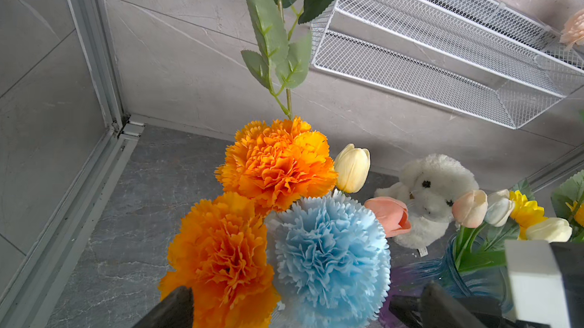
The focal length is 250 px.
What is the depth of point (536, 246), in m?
0.13
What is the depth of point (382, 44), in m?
0.49
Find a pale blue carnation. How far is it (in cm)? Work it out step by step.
Location: (330, 267)
Endpoints: (278, 279), (390, 252)
Size in pixels = √((390 - 278)² + (279 - 252)²) = 115 px
Physical size ≈ 6.2 cm
Distance from the camera = focal length · physical size / size in pixels = 250 · 6.2 / 115 = 13.5 cm
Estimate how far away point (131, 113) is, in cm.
58.0
